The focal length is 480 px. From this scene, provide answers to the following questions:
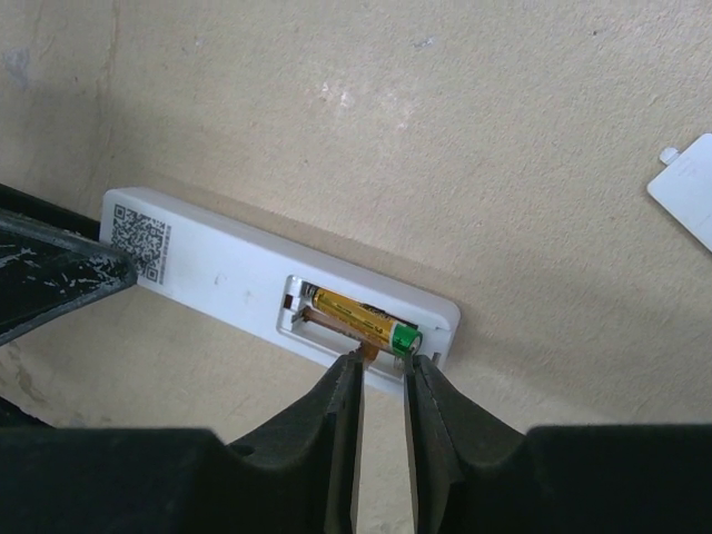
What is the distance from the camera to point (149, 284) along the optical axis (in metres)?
0.199

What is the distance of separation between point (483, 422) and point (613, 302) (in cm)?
9.7

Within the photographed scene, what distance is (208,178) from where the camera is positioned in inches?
8.07

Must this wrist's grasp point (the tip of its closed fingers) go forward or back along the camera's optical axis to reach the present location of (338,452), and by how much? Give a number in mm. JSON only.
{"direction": "back", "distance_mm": 56}

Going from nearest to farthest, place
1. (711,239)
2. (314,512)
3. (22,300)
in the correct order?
(314,512)
(711,239)
(22,300)

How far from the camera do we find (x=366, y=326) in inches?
6.68

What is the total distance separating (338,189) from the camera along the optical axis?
185mm

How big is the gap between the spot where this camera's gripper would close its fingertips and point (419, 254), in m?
0.048

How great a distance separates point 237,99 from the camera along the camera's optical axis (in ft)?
0.634

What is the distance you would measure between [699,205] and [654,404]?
69 mm

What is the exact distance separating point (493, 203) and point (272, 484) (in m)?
0.139

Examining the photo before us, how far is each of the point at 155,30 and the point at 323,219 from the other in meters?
0.103

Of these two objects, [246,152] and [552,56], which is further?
[246,152]

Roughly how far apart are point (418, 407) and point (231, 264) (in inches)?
3.99

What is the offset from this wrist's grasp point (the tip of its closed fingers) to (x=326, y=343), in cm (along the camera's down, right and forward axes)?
(0.0, -2.0, 3.2)

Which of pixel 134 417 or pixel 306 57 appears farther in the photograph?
pixel 134 417

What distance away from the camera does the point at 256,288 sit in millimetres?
182

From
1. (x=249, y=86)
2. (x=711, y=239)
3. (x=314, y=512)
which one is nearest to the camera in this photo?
(x=314, y=512)

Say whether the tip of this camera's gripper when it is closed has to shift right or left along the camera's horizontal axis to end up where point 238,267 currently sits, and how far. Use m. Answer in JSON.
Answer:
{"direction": "left", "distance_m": 0.052}

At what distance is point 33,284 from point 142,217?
45 millimetres

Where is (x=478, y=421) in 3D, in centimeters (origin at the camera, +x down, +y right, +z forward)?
(2.9, 2.3, 8.8)

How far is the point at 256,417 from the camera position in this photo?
22.2 centimetres

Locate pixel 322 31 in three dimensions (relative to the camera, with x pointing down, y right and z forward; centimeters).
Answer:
(-8.5, -1.2, 17.6)

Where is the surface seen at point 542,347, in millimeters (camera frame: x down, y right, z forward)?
(29, 67, 169)

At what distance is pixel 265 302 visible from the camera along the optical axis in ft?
0.599

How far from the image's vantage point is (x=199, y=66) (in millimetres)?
196

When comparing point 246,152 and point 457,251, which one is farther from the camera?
point 246,152
